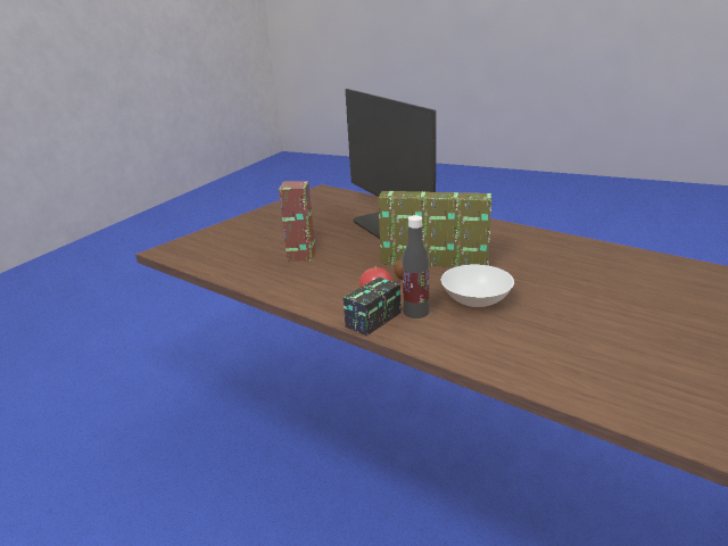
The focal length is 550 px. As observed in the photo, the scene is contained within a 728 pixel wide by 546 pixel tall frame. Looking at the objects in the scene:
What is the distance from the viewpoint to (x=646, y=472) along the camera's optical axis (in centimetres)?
158.8

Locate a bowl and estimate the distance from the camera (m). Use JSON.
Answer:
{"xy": [477, 284], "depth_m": 1.360}

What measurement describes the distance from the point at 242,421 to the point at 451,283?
3.209ft

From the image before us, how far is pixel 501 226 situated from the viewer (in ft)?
5.678

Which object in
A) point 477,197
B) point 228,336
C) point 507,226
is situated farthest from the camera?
point 228,336

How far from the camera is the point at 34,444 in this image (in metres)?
1.898

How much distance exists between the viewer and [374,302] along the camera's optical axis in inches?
46.73

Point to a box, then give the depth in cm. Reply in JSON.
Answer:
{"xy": [372, 305], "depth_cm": 118.4}

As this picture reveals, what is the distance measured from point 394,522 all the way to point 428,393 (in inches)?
22.28

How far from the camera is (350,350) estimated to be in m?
2.270

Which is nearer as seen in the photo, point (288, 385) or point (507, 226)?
point (507, 226)

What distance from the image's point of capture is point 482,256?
4.771 ft

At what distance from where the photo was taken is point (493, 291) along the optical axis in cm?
133.2

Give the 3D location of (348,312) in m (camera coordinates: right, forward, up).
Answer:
(-0.032, 1.208, -0.085)

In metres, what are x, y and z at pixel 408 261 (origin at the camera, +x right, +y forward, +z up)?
(0.098, 1.197, 0.026)

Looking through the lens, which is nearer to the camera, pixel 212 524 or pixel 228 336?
pixel 212 524

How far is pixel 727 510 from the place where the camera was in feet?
4.754

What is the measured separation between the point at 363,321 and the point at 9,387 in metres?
1.691

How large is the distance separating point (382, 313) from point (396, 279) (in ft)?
0.761
